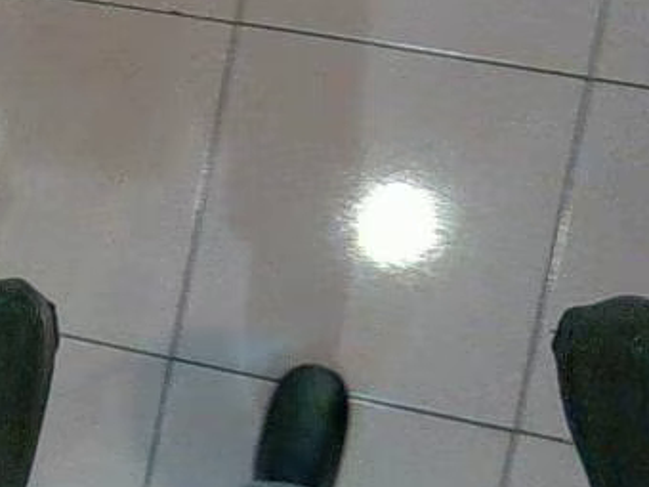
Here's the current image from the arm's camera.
Prompt: Quick one: depth of point 256,430?
Response: Around 62.5cm.

Prompt: Please report the distance between the lens and point 306,365.
Response: Around 62.0cm.

Prompt: quick q: point 487,113 under 30cm from the cam?
Response: No.

Prompt: How far away from the viewer does point 630,214 sit?
Response: Around 63.1cm.

Prompt: What's the camera's distance to point 333,350?
Response: Around 62.8cm.

Prompt: How far is point 333,350 located from point 306,365?
Response: Around 2.5cm.

Prompt: How far from the camera would you say point 470,163 is?
Response: Around 63.1cm.

Prompt: What's the camera depth reading for point 264,218?
Response: Around 63.0cm.

